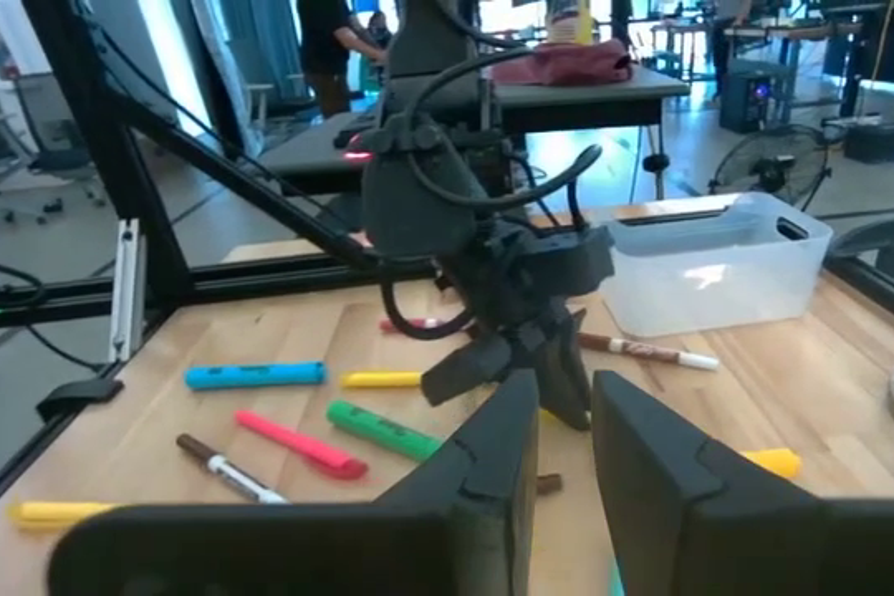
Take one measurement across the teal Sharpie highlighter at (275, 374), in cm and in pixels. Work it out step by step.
Actual size ~ 12.0 cm
Endpoints: (186, 379), (324, 372)
Apparent size = sqrt((324 - 186)**2 + (379 - 372)**2) = 138 px
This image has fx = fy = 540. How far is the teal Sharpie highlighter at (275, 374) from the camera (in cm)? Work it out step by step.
Distance = focal length * actual size / apparent size = 540 * 12.0 / 138 = 47.0 cm
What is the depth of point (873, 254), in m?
0.572
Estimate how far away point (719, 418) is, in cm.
38.7
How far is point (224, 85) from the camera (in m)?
3.798
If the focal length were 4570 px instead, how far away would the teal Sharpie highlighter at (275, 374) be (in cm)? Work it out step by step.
Distance = focal length * actual size / apparent size = 4570 * 12.0 / 138 = 397.4 cm
